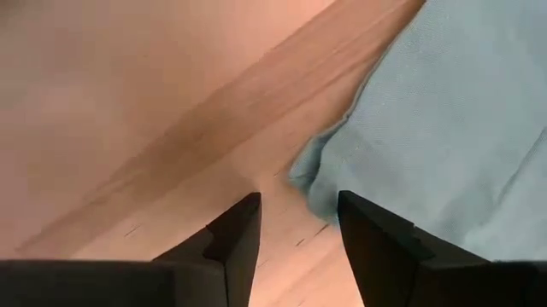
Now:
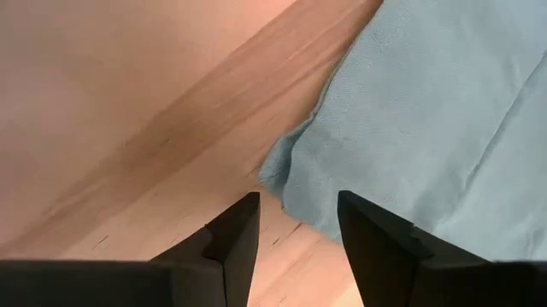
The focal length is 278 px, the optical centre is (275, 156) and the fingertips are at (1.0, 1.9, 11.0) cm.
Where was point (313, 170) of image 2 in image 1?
[341, 171]
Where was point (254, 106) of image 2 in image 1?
[289, 103]
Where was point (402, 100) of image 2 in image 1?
[437, 104]
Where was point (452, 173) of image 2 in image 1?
[486, 182]
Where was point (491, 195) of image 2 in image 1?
[527, 208]
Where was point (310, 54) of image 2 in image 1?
[348, 53]
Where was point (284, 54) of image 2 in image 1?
[322, 52]
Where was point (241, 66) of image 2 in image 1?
[277, 64]
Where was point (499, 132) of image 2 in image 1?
[538, 143]
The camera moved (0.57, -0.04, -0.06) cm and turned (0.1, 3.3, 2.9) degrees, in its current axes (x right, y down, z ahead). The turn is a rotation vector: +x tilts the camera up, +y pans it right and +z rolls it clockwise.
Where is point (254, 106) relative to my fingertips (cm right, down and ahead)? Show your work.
Match in image 1: (289, 103)
Lens distortion: small
Without the rotation = (289, 103) rotated by (-0.1, -3.3, -2.9) degrees = (270, 103)
Disparity in x = 270 − 254 = 16 px
Pixels from centre = 270 − 275 = -5 px
Depth = (focal length × move right − pixels from centre × move ahead) / disparity = (278 × 0.57 − (-5) × (-0.06)) / 16 = (158.46 − 0.3) / 16 = 158.16 / 16 = 9.9 cm
Right of the camera = (x − centre x) × depth / focal length = (254 − 275) × 9.9 / 278 = -0.7 cm
Down from the camera = (y − centre y) × depth / focal length = (106 − 156) × 9.9 / 278 = -1.8 cm
Offset = (right, down, depth) − fingertips = (-0.7, -1.8, 9.9) − (1.0, 1.9, 11.0) = (-1.7, -3.7, -1.1) cm
Is that point where the fingertips would close? no
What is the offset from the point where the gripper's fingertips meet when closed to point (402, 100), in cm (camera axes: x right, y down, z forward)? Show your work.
Match in image 1: (437, 104)
Lens distortion: small, but the point shifts too little to triangulate reliably
Depth ≈ 12.5 cm
Right of the camera = (x − centre x) × depth / focal length = (402 − 275) × 12.5 / 278 = 5.7 cm
Down from the camera = (y − centre y) × depth / focal length = (100 − 156) × 12.5 / 278 = -2.5 cm
Offset = (right, down, depth) − fingertips = (5.7, -2.5, 12.5) − (1.0, 1.9, 11.0) = (4.7, -4.4, 1.5) cm
Is that point where the fingertips would close? no
